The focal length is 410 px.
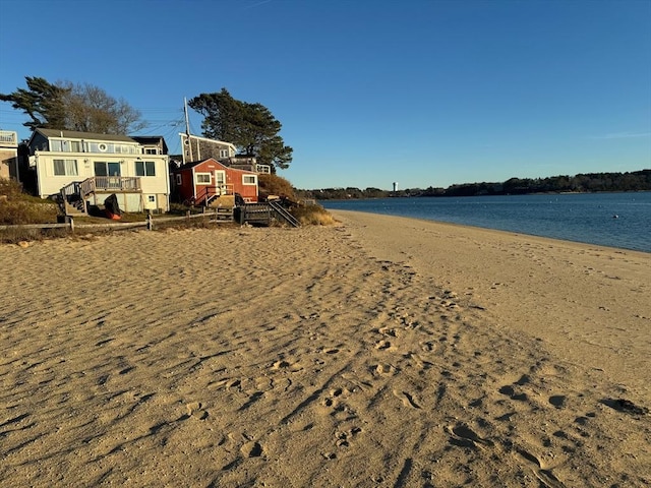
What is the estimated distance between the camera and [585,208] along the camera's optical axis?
2655 inches

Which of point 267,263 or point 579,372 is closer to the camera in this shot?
point 579,372

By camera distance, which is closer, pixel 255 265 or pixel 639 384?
pixel 639 384

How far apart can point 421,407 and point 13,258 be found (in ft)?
45.7

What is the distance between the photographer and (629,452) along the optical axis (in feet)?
11.2

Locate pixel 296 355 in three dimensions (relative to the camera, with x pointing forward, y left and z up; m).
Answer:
(5.44, 0.38, -1.46)

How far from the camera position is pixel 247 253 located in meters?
14.8

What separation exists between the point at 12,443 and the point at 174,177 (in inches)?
1392

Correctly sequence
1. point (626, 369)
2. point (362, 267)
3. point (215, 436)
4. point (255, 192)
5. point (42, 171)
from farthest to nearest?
point (255, 192) → point (42, 171) → point (362, 267) → point (626, 369) → point (215, 436)

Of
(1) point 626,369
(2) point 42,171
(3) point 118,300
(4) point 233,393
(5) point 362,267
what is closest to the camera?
(4) point 233,393

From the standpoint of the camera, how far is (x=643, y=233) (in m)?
30.2

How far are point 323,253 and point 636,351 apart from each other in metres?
10.4

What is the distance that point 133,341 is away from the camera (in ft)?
19.5

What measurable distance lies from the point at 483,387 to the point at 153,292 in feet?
23.1

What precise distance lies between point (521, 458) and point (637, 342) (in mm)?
4288

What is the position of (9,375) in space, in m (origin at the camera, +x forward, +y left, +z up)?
(4.76, 3.62, -1.51)

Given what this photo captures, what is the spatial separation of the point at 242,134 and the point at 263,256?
1963 inches

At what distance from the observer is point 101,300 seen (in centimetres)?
820

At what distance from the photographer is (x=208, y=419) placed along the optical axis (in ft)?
12.5

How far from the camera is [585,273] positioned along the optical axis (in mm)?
12156

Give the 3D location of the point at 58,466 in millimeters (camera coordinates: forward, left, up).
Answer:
(3117, 2007, -1671)

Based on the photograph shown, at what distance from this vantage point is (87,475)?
9.92 feet

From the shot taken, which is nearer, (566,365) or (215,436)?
(215,436)
